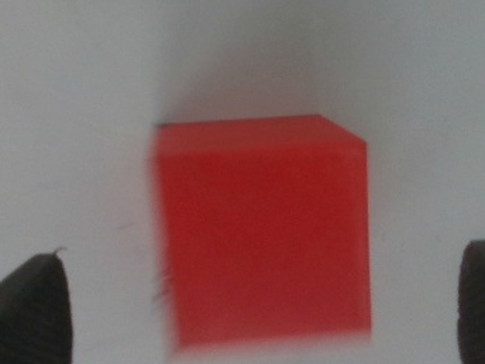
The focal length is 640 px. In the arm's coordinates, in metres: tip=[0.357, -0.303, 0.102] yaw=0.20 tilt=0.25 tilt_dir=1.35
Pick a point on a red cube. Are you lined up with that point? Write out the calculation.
Red cube: pixel (262, 178)
Going straight down, the gripper lands at: (250, 227)
Gap right in the image ≈ 0.004 m
Gap up in the image ≈ 0.013 m
Image right, in the arm's axes = (cos(yaw), sin(yaw)) = (cos(0.20), sin(0.20)) = (0.980, 0.199)
Image up, in the arm's axes = (-sin(yaw), cos(yaw)) = (-0.199, 0.980)
Move = gap right × image right + gap up × image up = 0.004 × (0.980, 0.199) + 0.013 × (-0.199, 0.980) = (0.001, 0.014) m
Target = tip + move = (0.357, -0.303) + (0.001, 0.014) = (0.358, -0.289) m
Length of the move = √(0.001² + 0.014²) = 0.014 m
Lined up (within 0.02 m)? 0.014 < 0.02, so yes
